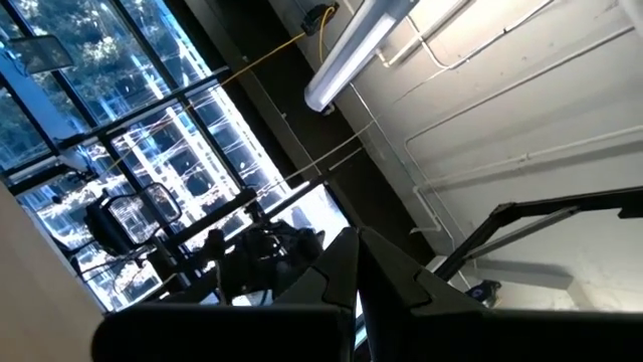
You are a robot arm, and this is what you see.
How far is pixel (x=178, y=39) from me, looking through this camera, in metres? 3.56 metres.
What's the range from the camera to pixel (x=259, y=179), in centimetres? 361 centimetres.
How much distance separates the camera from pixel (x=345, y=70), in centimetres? 233 centimetres.
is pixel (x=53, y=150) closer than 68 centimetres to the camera No.
